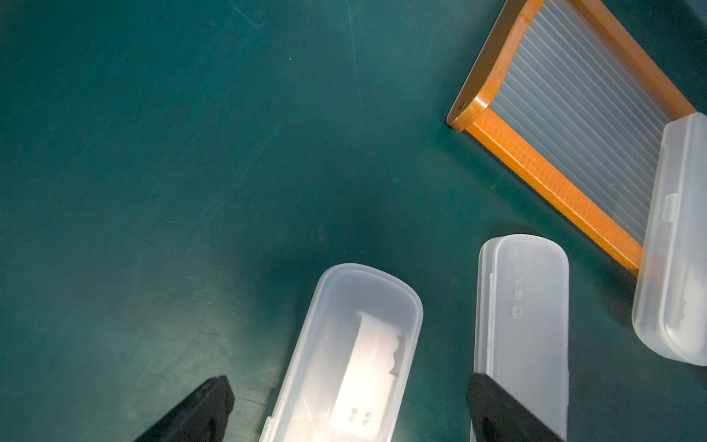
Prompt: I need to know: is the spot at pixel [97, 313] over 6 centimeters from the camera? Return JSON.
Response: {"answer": true}

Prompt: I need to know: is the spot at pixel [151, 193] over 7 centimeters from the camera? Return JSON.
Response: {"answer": true}

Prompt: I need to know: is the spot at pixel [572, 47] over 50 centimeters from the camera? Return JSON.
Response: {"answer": false}

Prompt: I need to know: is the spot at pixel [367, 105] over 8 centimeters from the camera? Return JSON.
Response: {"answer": true}

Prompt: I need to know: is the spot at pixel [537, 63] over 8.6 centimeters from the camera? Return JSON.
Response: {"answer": true}

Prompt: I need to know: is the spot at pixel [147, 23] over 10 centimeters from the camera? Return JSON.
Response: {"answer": true}

